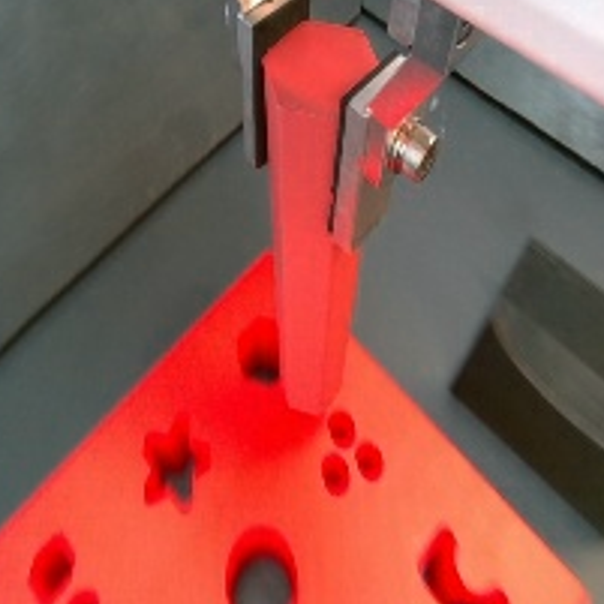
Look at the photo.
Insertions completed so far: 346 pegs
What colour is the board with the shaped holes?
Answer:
Bright red
What is the direct line distance between the red block at x=362, y=563 and the point at x=440, y=265? Reply in plain English.
Answer:
Taking depth into account, the red block at x=362, y=563 and the point at x=440, y=265 are 20.5 centimetres apart.
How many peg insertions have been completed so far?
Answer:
346 pegs
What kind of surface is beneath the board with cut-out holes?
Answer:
A plain, dark grey surface
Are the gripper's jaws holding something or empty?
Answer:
The jaws are closed around a long six-sided peg.
